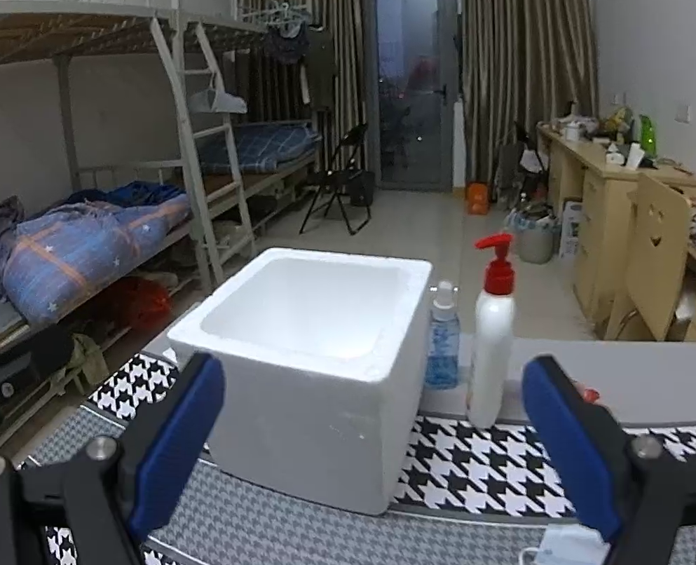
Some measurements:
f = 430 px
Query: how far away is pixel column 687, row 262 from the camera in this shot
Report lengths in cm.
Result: 84.5 cm
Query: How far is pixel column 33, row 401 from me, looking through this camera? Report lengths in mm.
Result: 1314 mm
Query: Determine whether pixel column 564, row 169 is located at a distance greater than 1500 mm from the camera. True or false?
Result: True
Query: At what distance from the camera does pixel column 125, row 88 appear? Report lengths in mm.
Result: 2517 mm
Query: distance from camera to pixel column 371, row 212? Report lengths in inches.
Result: 136.6 in
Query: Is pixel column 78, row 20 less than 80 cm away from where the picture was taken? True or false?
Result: False
